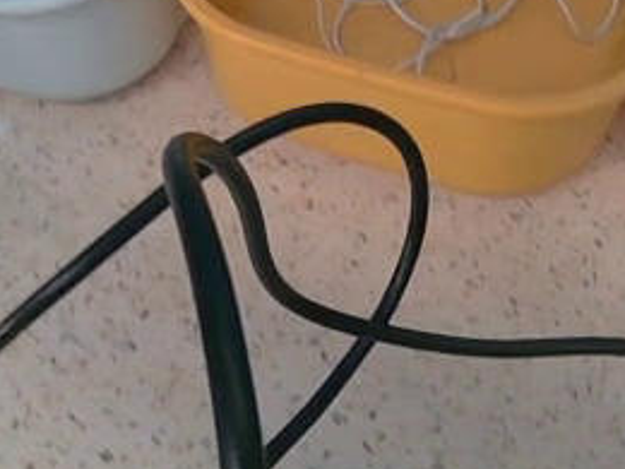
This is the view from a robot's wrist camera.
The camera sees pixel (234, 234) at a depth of 32.1 cm.
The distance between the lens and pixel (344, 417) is 28.6 cm.
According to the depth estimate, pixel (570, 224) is 32.2 cm from the camera.
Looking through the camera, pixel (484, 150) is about 29.1 cm away.
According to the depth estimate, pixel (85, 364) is 29.5 cm from the camera.
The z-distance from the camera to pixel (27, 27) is 29.8 cm.
